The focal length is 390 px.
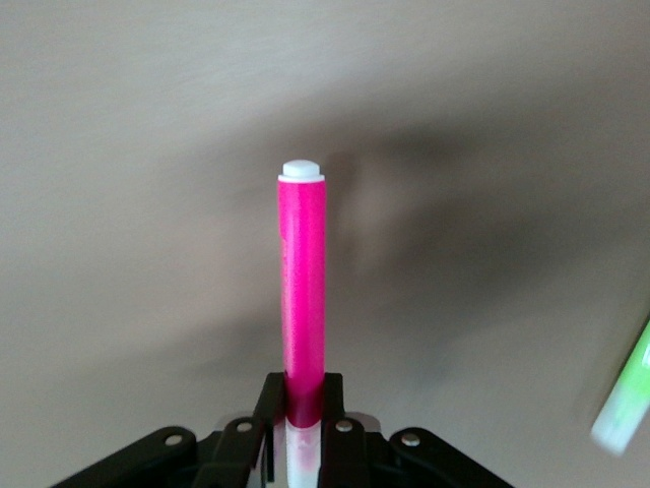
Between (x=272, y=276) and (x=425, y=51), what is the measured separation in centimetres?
10.4

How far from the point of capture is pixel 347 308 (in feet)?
0.582

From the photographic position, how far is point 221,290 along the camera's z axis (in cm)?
17.2

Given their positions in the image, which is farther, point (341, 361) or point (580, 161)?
point (341, 361)

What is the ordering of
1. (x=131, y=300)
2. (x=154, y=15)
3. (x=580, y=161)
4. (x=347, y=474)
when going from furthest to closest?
(x=131, y=300) > (x=580, y=161) > (x=154, y=15) > (x=347, y=474)

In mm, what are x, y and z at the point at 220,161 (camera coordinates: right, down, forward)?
(-41, -33, 150)

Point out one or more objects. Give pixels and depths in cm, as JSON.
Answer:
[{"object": "magenta-pink marker", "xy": [303, 295], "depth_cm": 12.8}]

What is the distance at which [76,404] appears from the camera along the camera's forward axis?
19.6cm

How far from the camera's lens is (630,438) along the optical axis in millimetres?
212

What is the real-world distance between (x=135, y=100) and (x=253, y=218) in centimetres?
6.0

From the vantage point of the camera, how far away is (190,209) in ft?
0.517

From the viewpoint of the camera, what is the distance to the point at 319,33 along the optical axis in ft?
0.437

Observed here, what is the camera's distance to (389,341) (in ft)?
0.601

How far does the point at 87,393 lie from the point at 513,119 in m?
0.228

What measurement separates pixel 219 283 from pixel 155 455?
7.9cm

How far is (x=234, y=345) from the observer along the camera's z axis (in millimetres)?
183

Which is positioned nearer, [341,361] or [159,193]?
[159,193]

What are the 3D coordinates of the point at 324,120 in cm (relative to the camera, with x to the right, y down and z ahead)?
(-0.1, -4.7, 14.4)
